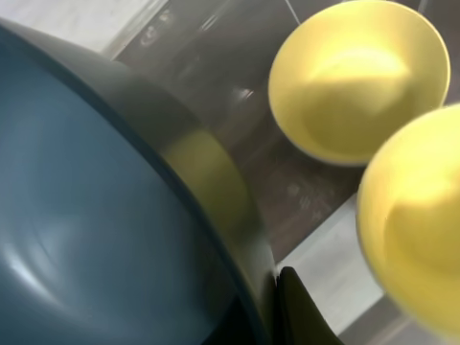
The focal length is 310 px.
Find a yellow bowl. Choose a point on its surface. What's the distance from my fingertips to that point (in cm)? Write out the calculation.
Where the fingertips would meet: pixel (262, 283), depth ≈ 9.5 cm
Yellow bowl: pixel (360, 75), depth ≈ 24.9 cm
Ahead = object depth - fingertip depth = 24.9 - 9.5 = 15.4 cm
Right of the fingertips ≈ 7.7 cm
Down from the fingertips ≈ -11.2 cm
Total distance = √(ahead² + right² + down²) = √(15.4² + 7.7² + (-11.2)²) = 20.5 cm
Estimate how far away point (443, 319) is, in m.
0.114
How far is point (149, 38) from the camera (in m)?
0.383
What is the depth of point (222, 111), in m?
0.318
